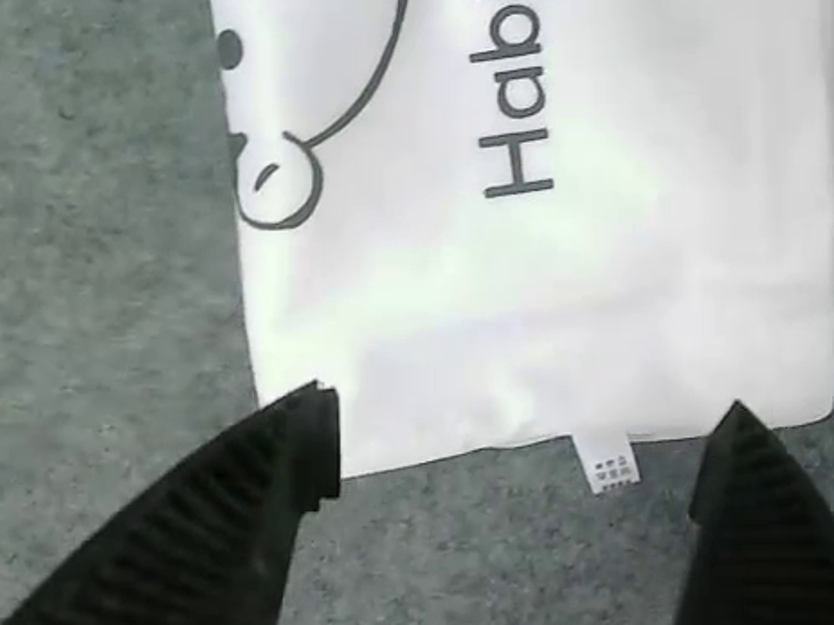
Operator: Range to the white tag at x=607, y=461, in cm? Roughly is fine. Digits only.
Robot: 23
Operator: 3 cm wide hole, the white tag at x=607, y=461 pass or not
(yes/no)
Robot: Yes
